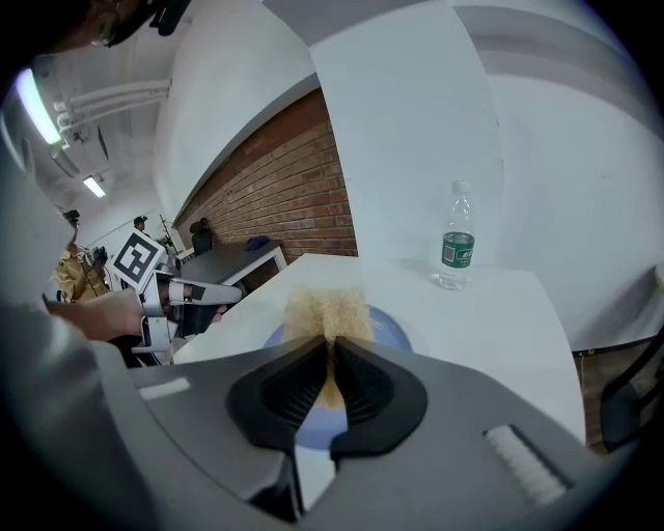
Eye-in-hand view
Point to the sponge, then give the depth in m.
(329, 310), 0.11 meters
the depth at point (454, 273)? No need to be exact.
Approx. 0.27 meters.
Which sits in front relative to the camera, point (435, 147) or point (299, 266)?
Point (435, 147).
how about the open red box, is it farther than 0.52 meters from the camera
No open red box visible.
